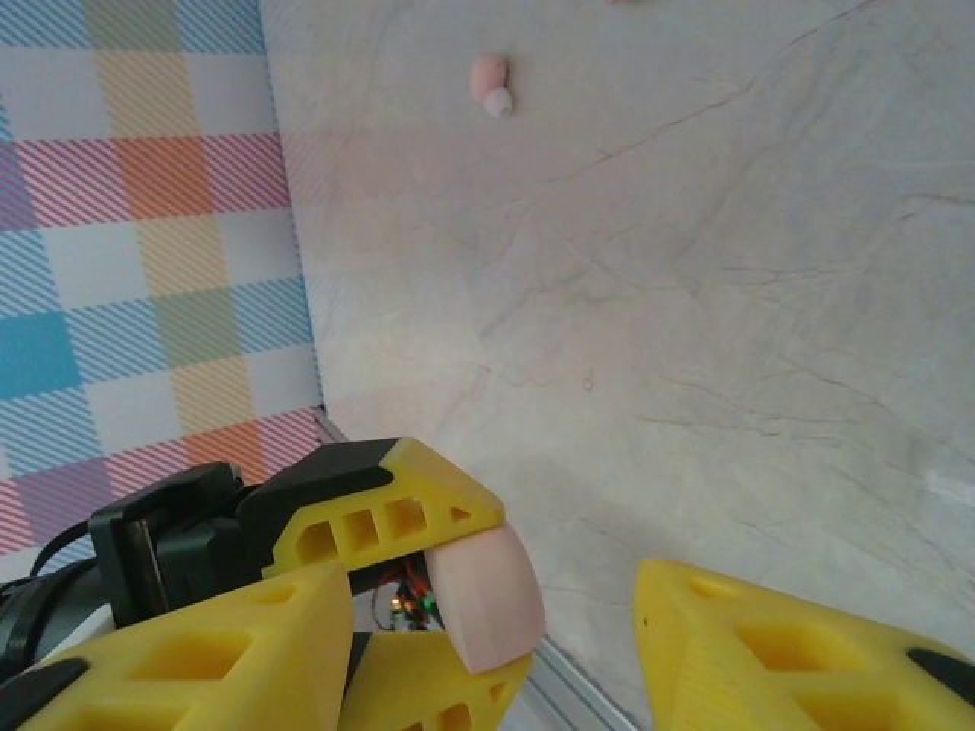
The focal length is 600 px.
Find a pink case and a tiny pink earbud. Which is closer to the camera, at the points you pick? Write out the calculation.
Pink case: pixel (485, 591), depth ~ 15.5 cm
Tiny pink earbud: pixel (491, 79), depth ~ 25.7 cm
Comparison: 15.5 < 25.7
Closer to the camera: pink case
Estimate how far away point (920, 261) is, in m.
0.14
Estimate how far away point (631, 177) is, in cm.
21.0
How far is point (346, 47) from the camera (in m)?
0.42
